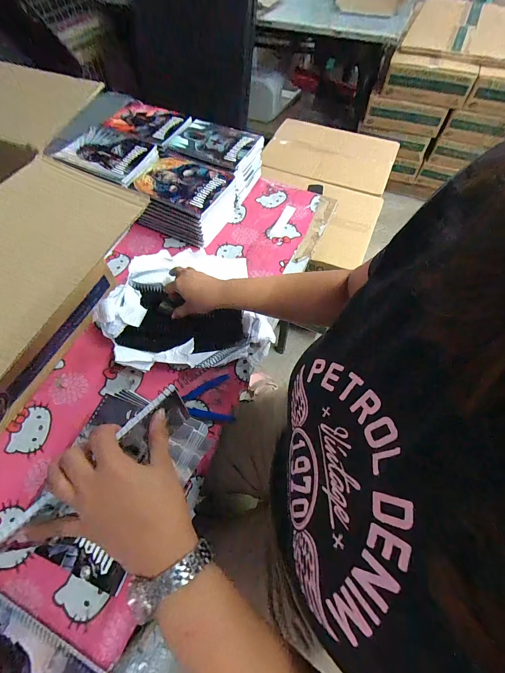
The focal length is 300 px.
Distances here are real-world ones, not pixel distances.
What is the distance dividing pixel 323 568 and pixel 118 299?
1.671ft

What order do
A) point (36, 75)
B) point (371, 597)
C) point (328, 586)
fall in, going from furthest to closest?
point (36, 75) → point (328, 586) → point (371, 597)

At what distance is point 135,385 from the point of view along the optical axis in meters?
0.56

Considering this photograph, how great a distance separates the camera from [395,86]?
4.875 ft

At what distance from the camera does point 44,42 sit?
4.111 feet

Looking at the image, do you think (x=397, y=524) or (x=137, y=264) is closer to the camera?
(x=397, y=524)

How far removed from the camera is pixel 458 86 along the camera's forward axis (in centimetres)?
143.4

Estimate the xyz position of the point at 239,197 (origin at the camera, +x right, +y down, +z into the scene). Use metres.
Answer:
(-0.035, -0.367, 0.794)

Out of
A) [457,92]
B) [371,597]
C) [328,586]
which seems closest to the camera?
[371,597]

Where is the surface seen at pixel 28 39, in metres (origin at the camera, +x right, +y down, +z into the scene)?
(-0.913, -1.208, 1.226)

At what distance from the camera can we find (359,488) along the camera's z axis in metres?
0.21

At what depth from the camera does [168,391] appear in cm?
30.5

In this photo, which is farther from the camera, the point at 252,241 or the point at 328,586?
the point at 252,241

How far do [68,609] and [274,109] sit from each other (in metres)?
2.59

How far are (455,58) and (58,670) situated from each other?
2.32m

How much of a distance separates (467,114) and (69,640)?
2266 mm

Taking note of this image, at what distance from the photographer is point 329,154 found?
1.23 m

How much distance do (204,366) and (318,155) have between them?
3.616 ft

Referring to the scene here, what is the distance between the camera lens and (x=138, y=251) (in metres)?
0.73

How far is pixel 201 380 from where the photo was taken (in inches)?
22.30

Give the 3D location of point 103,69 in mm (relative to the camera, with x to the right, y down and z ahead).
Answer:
(-906, -1623, 1829)

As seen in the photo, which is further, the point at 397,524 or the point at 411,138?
the point at 411,138

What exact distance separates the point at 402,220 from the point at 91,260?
195.1 centimetres
